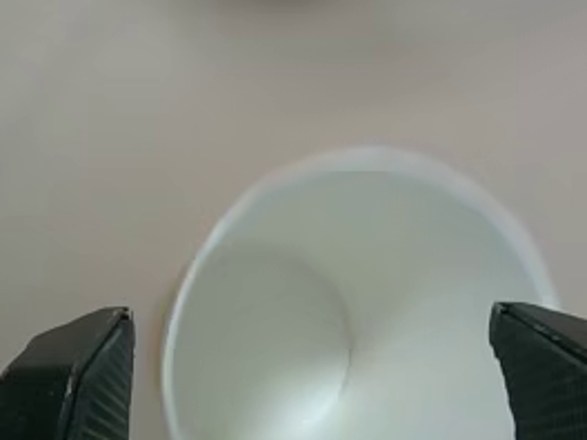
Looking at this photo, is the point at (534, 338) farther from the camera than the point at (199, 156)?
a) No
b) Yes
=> a) No
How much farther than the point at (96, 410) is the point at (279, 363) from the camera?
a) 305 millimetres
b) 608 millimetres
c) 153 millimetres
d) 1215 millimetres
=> c) 153 millimetres
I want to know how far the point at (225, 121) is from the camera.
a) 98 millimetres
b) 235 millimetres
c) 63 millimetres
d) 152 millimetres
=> b) 235 millimetres
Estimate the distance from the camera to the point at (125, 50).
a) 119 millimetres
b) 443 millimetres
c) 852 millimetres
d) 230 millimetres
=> d) 230 millimetres
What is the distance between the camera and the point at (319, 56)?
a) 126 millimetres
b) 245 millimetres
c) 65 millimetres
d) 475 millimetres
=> b) 245 millimetres
